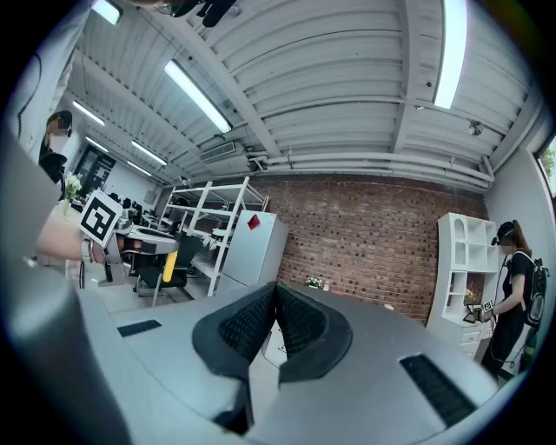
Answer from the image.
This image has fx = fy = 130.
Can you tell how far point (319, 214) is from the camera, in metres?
1.882
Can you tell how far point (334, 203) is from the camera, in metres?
1.838
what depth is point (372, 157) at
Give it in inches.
54.4
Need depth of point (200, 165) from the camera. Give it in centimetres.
345.6
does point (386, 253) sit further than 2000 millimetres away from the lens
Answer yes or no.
No.
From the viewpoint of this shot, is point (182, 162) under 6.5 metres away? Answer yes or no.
Yes.
